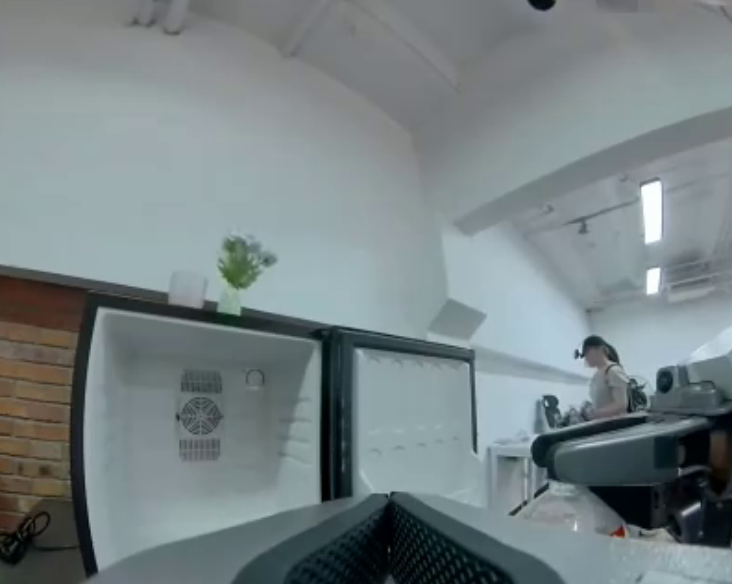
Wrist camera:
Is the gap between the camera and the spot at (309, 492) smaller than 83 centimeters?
Yes
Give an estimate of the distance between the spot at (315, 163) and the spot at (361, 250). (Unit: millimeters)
510 millimeters
